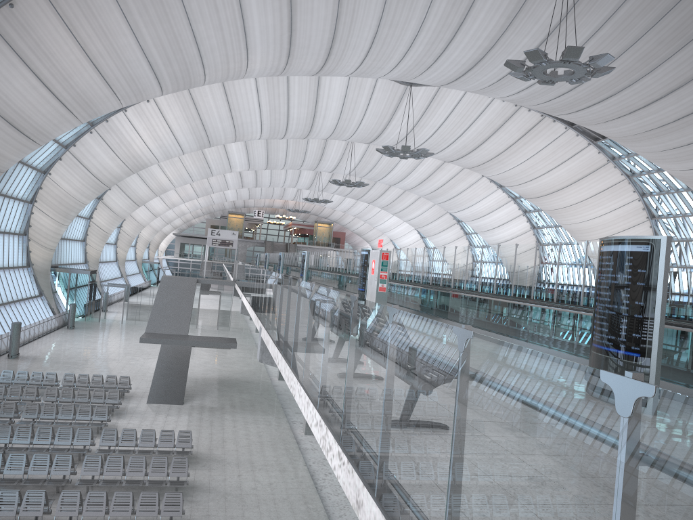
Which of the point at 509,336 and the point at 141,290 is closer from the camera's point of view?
the point at 509,336

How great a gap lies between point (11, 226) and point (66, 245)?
15.0m

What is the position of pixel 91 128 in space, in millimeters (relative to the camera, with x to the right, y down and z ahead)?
(-16675, -8614, 39277)

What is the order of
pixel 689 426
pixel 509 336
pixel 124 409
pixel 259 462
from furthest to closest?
1. pixel 124 409
2. pixel 259 462
3. pixel 509 336
4. pixel 689 426

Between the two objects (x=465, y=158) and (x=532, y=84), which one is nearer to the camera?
(x=532, y=84)

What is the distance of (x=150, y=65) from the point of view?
26.0 meters

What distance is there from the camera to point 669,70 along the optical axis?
28.9 m

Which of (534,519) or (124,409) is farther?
(124,409)

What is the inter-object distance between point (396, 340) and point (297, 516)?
13.1 meters

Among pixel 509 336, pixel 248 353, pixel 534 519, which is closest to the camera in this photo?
pixel 534 519

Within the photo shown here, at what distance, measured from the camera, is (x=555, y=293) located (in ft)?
42.5

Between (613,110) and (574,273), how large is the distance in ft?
79.5

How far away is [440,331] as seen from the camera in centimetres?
257

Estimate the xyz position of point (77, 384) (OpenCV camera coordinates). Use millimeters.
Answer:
(-10931, 5074, 24388)

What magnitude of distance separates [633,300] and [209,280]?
82.9ft

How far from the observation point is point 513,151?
4772 cm

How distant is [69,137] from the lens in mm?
38103

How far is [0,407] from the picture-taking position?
19630mm

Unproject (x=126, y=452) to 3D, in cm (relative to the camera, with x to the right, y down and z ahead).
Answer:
(-626, 549, 1710)

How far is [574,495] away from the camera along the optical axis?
61.4 inches

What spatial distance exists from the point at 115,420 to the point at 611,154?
39.4 meters

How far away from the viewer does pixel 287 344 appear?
24.8 ft

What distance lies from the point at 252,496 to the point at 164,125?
3195 cm
